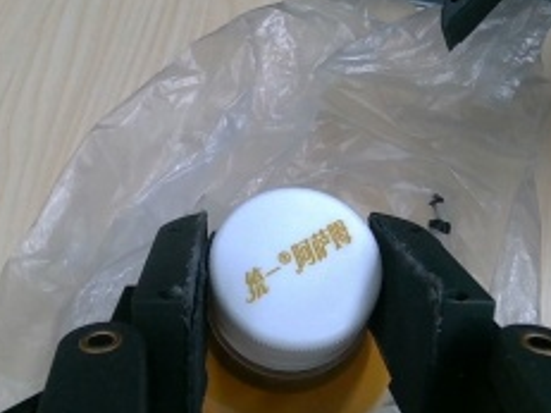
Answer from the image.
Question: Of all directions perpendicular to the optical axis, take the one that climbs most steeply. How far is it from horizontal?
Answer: 27°

